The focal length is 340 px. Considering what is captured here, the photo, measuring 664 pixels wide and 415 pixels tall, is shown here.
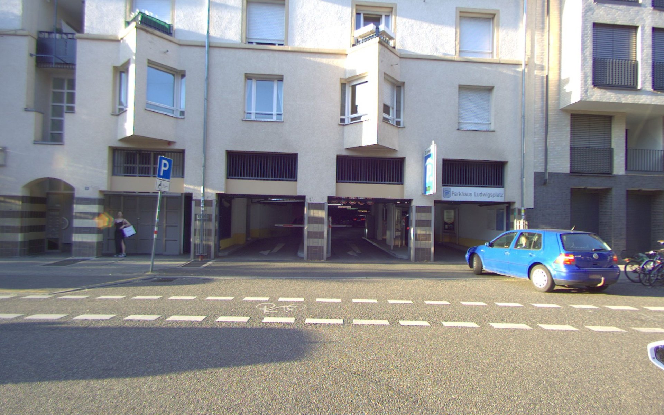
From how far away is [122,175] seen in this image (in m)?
12.1

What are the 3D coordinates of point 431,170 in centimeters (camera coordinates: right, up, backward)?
(333, 129, -1165)

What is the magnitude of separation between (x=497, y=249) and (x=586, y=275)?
2249 mm

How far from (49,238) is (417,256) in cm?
1438

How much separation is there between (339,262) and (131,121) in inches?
320

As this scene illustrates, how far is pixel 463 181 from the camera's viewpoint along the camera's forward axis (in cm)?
1468

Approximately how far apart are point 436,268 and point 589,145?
848 cm

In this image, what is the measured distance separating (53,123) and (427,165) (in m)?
14.6

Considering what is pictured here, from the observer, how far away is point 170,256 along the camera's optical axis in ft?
40.4

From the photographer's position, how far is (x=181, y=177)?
12.2m

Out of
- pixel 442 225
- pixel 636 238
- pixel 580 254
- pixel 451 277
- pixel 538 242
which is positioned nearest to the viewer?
pixel 580 254

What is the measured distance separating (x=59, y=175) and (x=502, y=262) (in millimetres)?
14485

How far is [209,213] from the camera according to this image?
12.1m

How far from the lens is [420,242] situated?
12.7 metres

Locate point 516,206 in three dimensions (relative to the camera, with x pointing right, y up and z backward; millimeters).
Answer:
(6945, 123, -13012)

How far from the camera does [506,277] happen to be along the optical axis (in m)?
9.73

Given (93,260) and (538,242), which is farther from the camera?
(93,260)

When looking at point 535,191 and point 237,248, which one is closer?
point 535,191

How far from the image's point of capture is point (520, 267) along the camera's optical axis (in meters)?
8.58

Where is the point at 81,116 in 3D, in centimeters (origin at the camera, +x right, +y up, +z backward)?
(-878, 312, -1182)

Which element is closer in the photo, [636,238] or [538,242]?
[538,242]

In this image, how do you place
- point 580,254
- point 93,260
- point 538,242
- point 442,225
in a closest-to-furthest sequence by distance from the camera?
point 580,254
point 538,242
point 93,260
point 442,225

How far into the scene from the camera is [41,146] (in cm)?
1169
